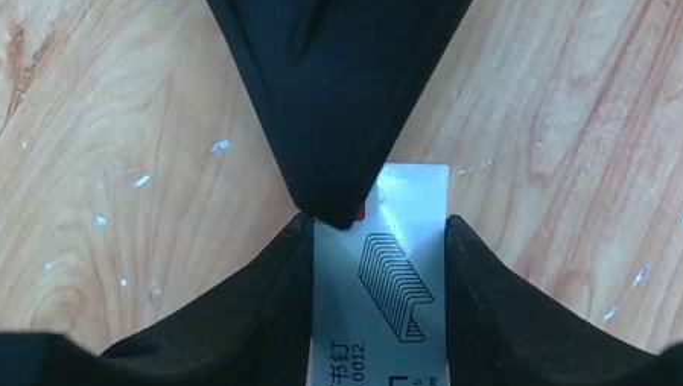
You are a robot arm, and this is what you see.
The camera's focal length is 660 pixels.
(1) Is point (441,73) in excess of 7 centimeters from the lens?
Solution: Yes.
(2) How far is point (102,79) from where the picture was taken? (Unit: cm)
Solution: 16.6 centimeters.
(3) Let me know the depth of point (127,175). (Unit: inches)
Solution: 6.5 inches.
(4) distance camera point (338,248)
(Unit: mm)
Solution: 138 millimeters.
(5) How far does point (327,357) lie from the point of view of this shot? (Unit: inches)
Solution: 5.4 inches.
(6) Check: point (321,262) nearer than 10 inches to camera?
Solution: Yes.
